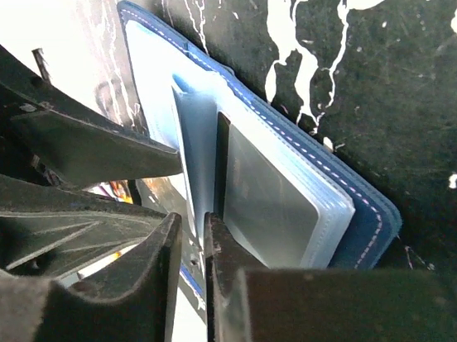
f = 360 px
What's the distance between the gripper's fingertips and the card holder near (192, 91)?
Answer:
5.2 cm.
